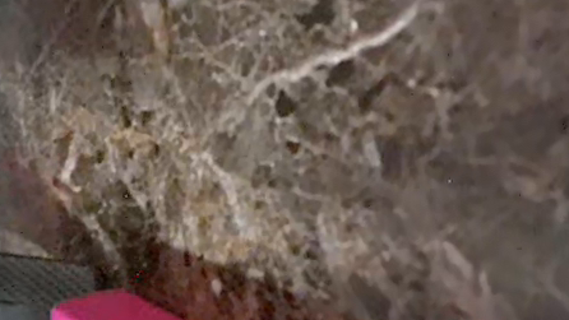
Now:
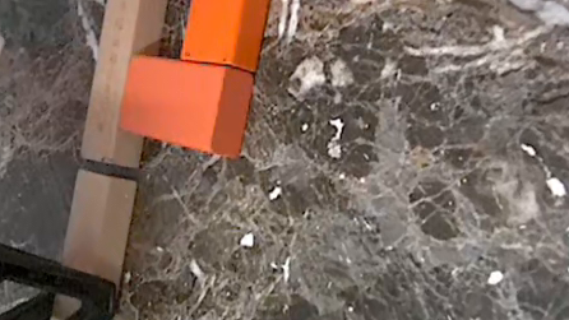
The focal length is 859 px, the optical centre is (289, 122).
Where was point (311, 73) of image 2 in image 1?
out of view
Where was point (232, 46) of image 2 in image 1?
out of view
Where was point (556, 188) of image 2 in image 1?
out of view
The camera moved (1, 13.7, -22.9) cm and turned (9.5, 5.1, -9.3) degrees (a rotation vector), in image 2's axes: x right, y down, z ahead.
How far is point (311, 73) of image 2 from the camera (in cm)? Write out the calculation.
Match in image 1: out of view, so can't triangulate
Depth by eye ~ 29.8 cm
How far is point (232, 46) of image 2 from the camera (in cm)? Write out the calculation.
Match in image 1: out of view, so can't triangulate
Depth by eye ~ 30.8 cm
